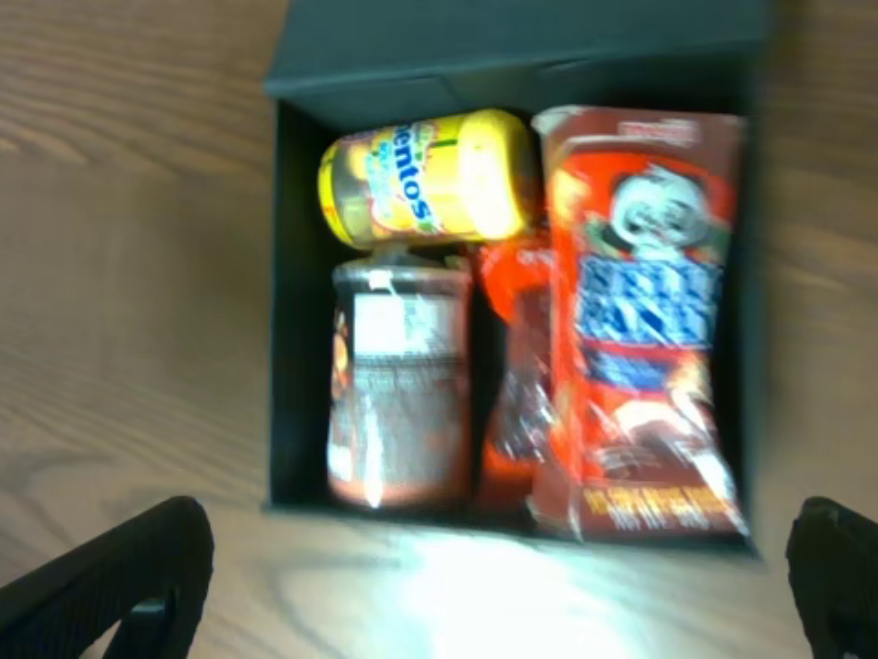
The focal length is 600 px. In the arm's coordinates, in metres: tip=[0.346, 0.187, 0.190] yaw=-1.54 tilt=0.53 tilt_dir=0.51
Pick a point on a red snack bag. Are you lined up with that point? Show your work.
Red snack bag: pixel (635, 475)
Going straight down, the gripper lands at: (584, 443)
Error right in the image: about 0.018 m
Error up in the image: about -0.010 m
Image right, in the arm's axes = (cos(yaw), sin(yaw)) = (cos(-1.54), sin(-1.54)) = (0.031, -1.000)
Image up, in the arm's axes = (-sin(yaw), cos(yaw)) = (1.000, 0.031)
Move = error right * image right + error up * image up = 0.018 * (0.031, -1.000) + (-0.010) * (1.000, 0.031) = (-0.009, -0.018) m
New position = tip + move = (0.346, 0.187) + (-0.009, -0.018) = (0.337, 0.169) m
Length of the move = sqrt((-0.009)^2 + (-0.018)^2) = 0.02012 m
Lined up (within 0.02 m)? 0.02012 >= 0.02, so no
